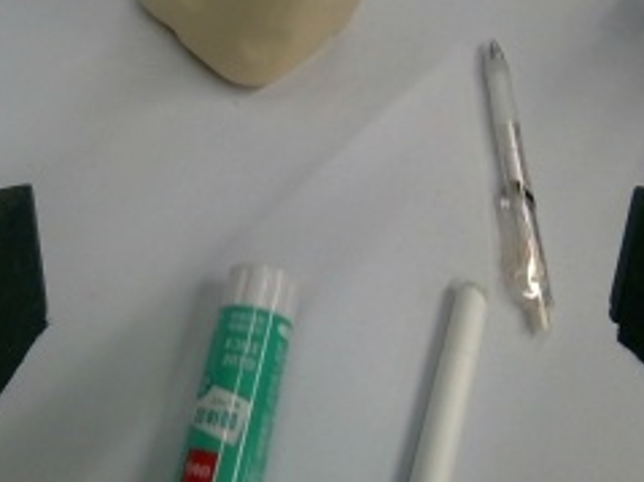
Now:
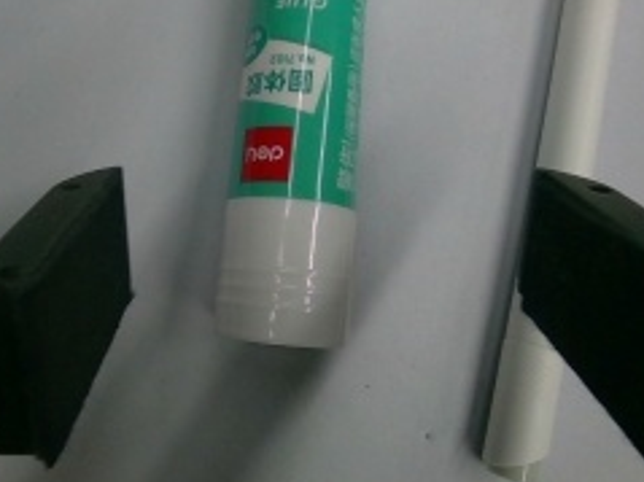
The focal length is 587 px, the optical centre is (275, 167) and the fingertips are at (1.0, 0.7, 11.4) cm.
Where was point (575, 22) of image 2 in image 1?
[443, 376]
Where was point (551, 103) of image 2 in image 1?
[421, 439]
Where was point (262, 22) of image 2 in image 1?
[212, 370]
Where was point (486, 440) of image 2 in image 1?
out of view
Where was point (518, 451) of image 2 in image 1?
out of view
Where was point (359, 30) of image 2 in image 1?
[276, 383]
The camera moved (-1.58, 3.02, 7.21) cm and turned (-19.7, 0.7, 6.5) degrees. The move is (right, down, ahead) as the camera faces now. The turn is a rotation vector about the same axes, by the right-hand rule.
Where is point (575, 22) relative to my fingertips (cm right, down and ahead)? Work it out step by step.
Match in image 1: (443, 376)
Lens distortion: small
Without the rotation = (443, 376) rotated by (19.7, -0.7, -6.5) degrees = (437, 148)
Parallax in x = 437 - 575 = -138 px
Pixels from centre = 437 - 275 = 162 px
Depth = (focal length × move right - pixels from centre × move ahead) / parallax = (587 × (-1.58) - 162 × 7.21) / (-138) = (-927.46 - 1168.02) / (-138) = -2095.48 / (-138) = 15.2 cm
Right of the camera = (x - centre x) × depth / focal length = (575 - 275) × 15.2 / 587 = 7.8 cm
Down from the camera = (y - centre y) × depth / focal length = (22 - 167) × 15.2 / 587 = -3.8 cm
From the fingertips = (right, down, depth) - fingertips = (7.8, -3.8, 15.2) - (1.0, 0.7, 11.4) = (6.8, -4.5, 3.8) cm
Between the fingers? no
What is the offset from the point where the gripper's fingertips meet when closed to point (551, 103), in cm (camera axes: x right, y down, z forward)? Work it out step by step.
Match in image 1: (421, 439)
Lens distortion: small
Without the rotation = (421, 439) rotated by (19.7, -0.7, -6.5) degrees = (418, 204)
Parallax in x = 418 - 551 = -133 px
Pixels from centre = 418 - 275 = 143 px
Depth = (focal length × move right - pixels from centre × move ahead) / parallax = (587 × (-1.58) - 143 × 7.21) / (-133) = (-927.46 - 1031.03) / (-133) = -1958.49 / (-133) = 14.7 cm
Right of the camera = (x - centre x) × depth / focal length = (551 - 275) × 14.7 / 587 = 6.9 cm
Down from the camera = (y - centre y) × depth / focal length = (103 - 167) × 14.7 / 587 = -1.6 cm
From the fingertips = (right, down, depth) - fingertips = (6.9, -1.6, 14.7) - (1.0, 0.7, 11.4) = (5.9, -2.3, 3.3) cm
Between the fingers? no
